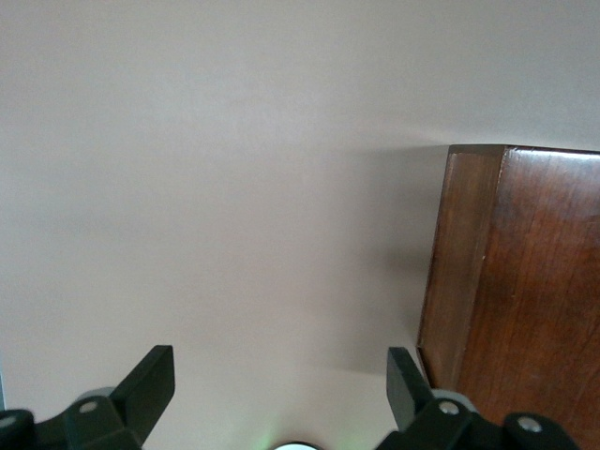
> Does the end effector need a leftward or rightward shift to align with the wooden box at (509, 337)?
right
> How much more forward travel do the fingers need to be level with the wooden box?
215 millimeters
